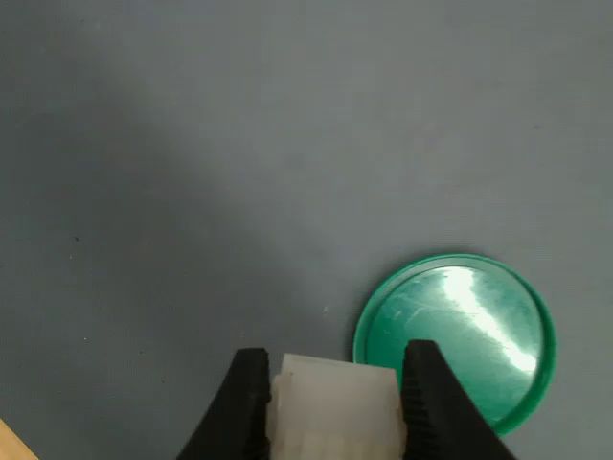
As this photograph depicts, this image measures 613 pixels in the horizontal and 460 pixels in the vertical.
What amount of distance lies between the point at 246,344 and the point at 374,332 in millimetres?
58

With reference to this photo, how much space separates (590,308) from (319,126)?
143 mm

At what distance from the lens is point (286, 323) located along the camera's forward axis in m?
0.262

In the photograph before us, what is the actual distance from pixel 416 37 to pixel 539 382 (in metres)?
0.159

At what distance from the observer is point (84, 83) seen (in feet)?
0.822

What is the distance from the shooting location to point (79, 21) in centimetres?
24.8

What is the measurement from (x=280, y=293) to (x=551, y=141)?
0.441 feet

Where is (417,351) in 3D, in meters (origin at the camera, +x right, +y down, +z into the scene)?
(0.021, 0.024, 0.113)

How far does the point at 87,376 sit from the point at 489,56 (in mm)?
226

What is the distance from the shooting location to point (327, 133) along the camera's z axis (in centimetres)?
25.2

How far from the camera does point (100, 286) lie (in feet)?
0.854

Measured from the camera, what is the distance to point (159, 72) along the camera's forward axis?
25.0 cm

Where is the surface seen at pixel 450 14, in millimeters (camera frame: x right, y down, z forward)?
(60, -89, 246)

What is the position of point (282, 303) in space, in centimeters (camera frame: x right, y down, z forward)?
(-1.1, 3.4, 26.1)

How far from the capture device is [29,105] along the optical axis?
25.2cm

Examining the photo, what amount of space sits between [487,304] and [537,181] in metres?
0.057

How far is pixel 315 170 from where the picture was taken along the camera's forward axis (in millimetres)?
254

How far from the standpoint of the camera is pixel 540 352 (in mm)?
258
